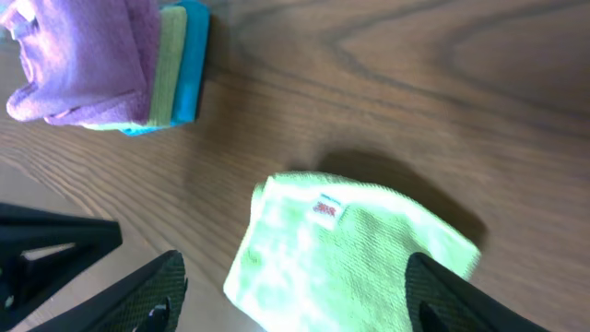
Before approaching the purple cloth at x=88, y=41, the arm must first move 0.163 metres to the left and 0.063 metres up.
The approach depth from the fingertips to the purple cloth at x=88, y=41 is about 0.183 metres.
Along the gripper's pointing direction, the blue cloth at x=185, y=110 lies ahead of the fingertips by 0.232 metres.
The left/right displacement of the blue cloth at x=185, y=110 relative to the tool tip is 0.112 metres to the left.
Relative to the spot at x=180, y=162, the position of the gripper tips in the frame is lower.
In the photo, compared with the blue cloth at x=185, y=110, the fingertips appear lower.
